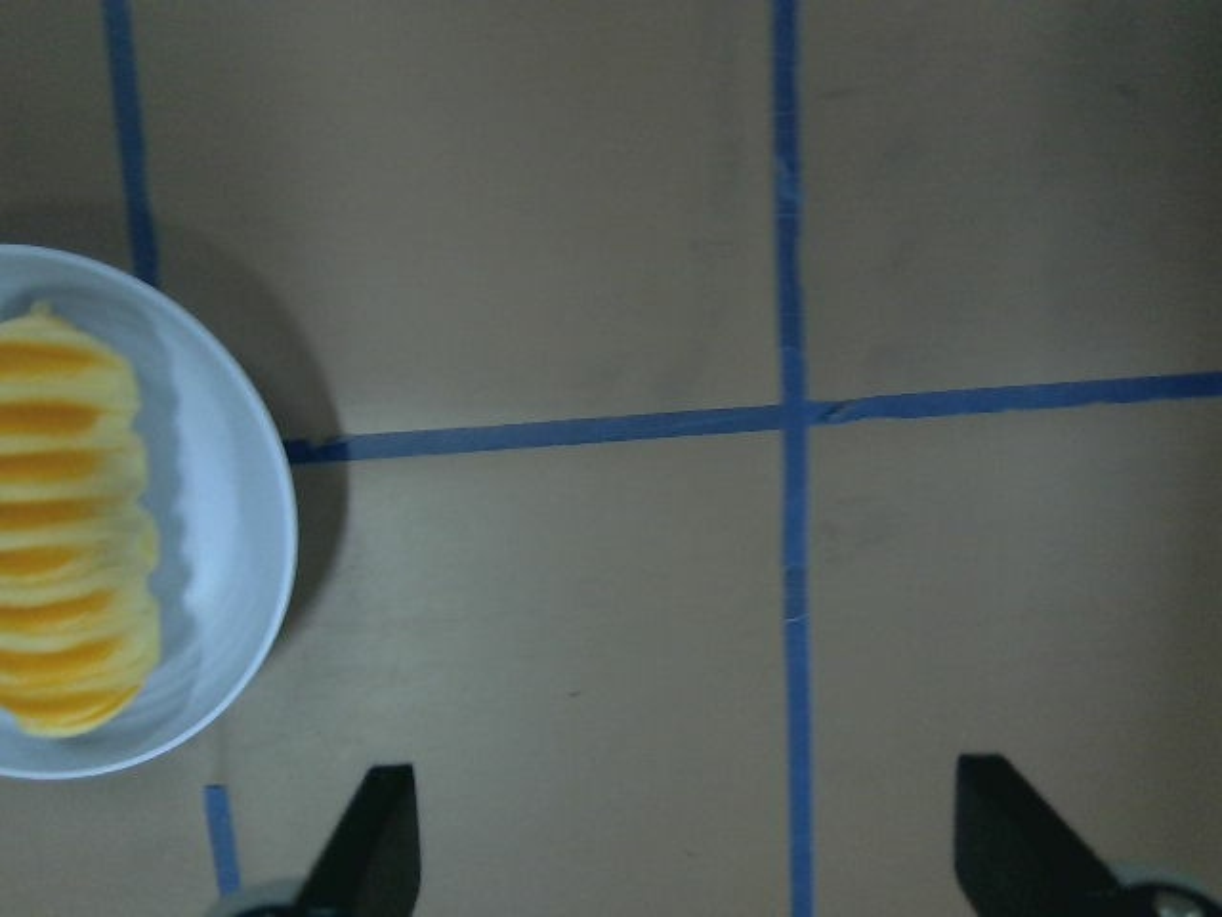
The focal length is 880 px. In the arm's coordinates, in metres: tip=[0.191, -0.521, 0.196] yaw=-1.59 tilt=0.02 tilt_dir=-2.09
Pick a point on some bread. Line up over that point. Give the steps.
Bread: at (69, 537)
Where the gripper would land: (638, 552)
Offset right in the image ≈ -0.201 m
Offset up in the image ≈ 0.019 m
Image right, in the arm's axes = (cos(yaw), sin(yaw)) = (cos(-1.59), sin(-1.59)) = (-0.019, -1.000)
Image up, in the arm's axes = (-sin(yaw), cos(yaw)) = (1.000, -0.019)
Move = offset right × image right + offset up × image up = -0.201 × (-0.019, -1.000) + 0.019 × (1.000, -0.019) = (0.023, 0.201) m
Goal = tip + move = (0.191, -0.521) + (0.023, 0.201) = (0.214, -0.320) m
Distance to move = √(0.023² + 0.201²) = 0.202 m
Lined up before moving (within 0.02 m)? 0.202 ≥ 0.02, so no
